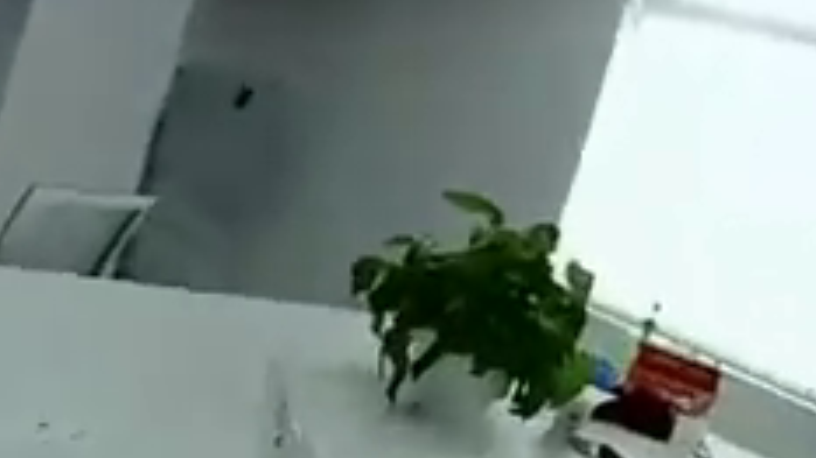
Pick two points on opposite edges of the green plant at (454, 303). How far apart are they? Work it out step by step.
Actual span ≈ 35.8 cm
Opposite edges: (361, 300), (585, 309)
Span in the image = √((585 − 361)² + (309 − 300)²) = 224 px
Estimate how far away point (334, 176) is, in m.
3.252
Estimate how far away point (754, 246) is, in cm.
218.6
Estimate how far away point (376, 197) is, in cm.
311.3
